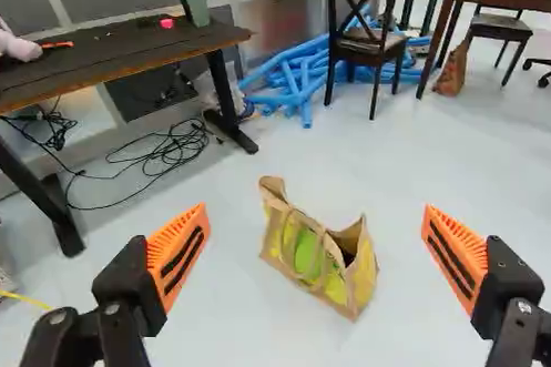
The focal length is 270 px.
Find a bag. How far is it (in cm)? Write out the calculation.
Location: (450, 82)
Endpoints: (444, 94), (469, 44)
Span in pixels = √((469 - 444)² + (94 - 44)²) = 56 px
Real span ≈ 42.6 cm
Depth = focal length · real span / span in pixels = 270 · 42.6 / 56 = 205.4 cm
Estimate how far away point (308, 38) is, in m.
2.27
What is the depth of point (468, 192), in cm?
132.8
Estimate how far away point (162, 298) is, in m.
0.12
